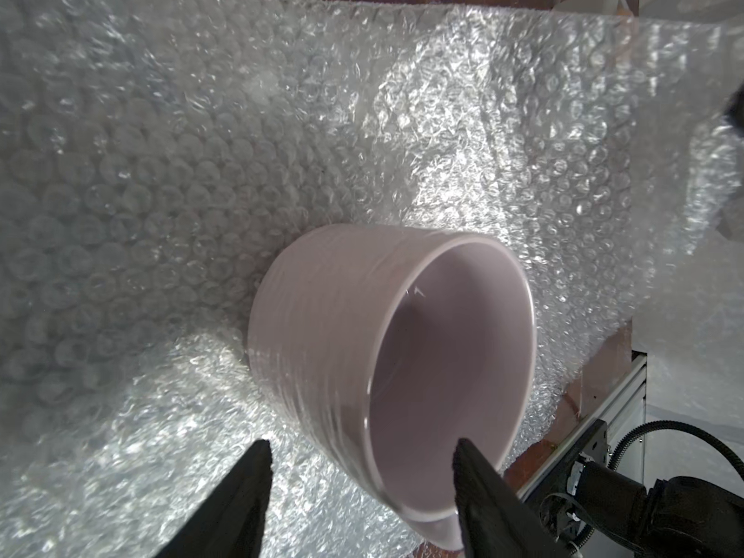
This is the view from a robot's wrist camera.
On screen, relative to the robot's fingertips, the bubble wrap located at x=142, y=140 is higher.
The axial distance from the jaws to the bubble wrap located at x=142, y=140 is 6.6 cm.
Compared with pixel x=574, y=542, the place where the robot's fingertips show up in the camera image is higher.
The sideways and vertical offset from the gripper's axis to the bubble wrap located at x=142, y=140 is 8.4 cm to the left and 7.8 cm up.
